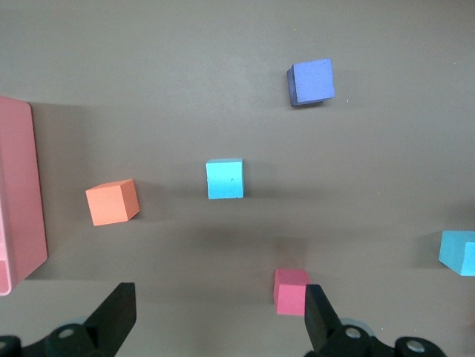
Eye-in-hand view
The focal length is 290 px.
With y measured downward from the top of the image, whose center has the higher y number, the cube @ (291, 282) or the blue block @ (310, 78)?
The cube
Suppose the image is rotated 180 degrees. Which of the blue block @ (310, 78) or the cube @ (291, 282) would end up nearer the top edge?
The cube
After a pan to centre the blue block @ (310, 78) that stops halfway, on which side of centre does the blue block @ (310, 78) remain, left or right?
Right
